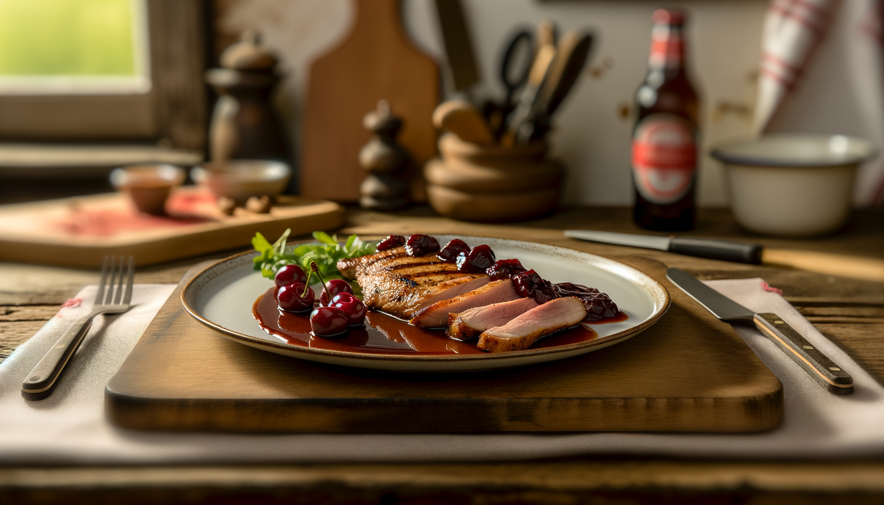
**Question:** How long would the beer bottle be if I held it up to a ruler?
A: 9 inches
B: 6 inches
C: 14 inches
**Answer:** A

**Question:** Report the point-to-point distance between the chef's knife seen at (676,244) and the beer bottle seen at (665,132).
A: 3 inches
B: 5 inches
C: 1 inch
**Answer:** B

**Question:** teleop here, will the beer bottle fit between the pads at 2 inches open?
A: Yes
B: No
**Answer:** B

